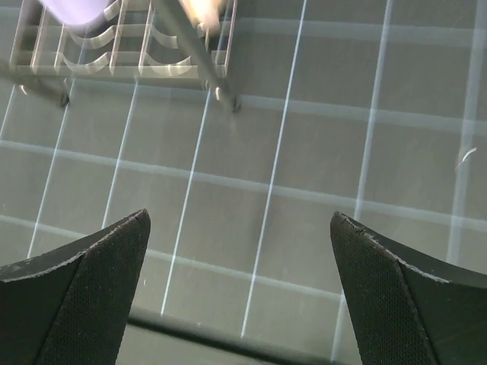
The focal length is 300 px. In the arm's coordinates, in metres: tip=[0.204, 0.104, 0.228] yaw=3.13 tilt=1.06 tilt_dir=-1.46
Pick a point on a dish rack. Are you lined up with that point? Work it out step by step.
Dish rack: at (146, 42)
Where the gripper would land if lowered straight down: (278, 228)
Offset right in the image: about -0.165 m
Offset up in the image: about 0.239 m
Image right, in the arm's axes = (cos(yaw), sin(yaw)) = (cos(3.13), sin(3.13)) = (-1.000, 0.012)
Image up, in the arm's axes = (-sin(yaw), cos(yaw)) = (-0.012, -1.000)
Move = offset right * image right + offset up * image up = -0.165 * (-1.000, 0.012) + 0.239 * (-0.012, -1.000) = (0.162, -0.241) m
Target = tip + move = (0.204, 0.104) + (0.162, -0.241) = (0.366, -0.137) m
Distance to move = sqrt(0.162^2 + (-0.241)^2) = 0.290 m
Lined up (within 0.02 m)? 0.290 >= 0.02, so no
